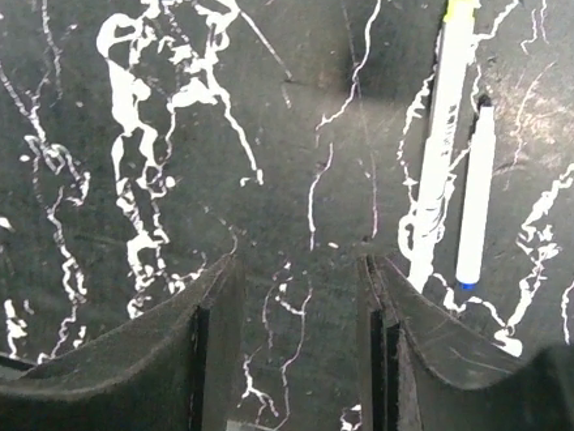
Q1. Please give distance of pixel (47, 171) from pixel (4, 310). Answer in cm. A rough figure will do. Number only.
A1. 10

Q2. Calculate the distance from pixel (485, 132) to pixel (97, 191). Answer in cm. A rough figure will do. Number only.
A2. 18

Q3. Report the point-to-point distance between pixel (240, 141) and pixel (483, 73). Answer in cm. A rough figure will do. Number only.
A3. 10

Q4. which is deeper pixel (281, 260) or pixel (485, 132)
A4. pixel (281, 260)

Q5. Can you tell how far pixel (97, 191) is from the camera in cm? A rough figure will do. Number only.
A5. 27

Q6. What's the camera-distance offset of pixel (4, 310) beyond pixel (240, 141) in cm? A rough figure will do. Number only.
A6. 9

Q7. Which is farther out, pixel (483, 73) or pixel (47, 171)?
A7. pixel (47, 171)

